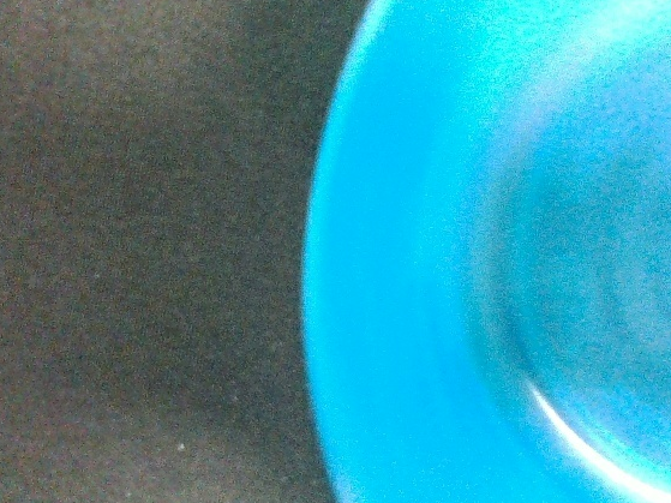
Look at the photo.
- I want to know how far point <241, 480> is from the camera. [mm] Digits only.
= 110
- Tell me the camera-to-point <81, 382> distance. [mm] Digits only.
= 111
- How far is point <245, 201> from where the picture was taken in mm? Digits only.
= 109
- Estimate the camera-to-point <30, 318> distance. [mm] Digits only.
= 111
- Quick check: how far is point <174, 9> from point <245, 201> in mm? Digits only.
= 30
